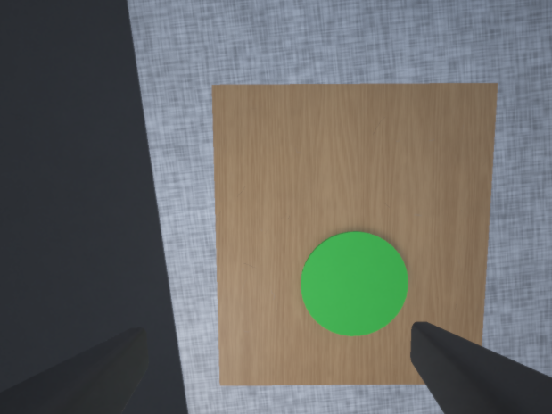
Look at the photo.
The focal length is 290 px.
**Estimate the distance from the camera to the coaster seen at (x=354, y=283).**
10.8 inches

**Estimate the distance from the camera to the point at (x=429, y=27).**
10.1 inches

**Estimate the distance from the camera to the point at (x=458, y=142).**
10.5 inches

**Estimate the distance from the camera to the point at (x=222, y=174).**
10.6 inches

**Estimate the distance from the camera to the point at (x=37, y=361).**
38.7 inches

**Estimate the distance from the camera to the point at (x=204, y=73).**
10.2 inches

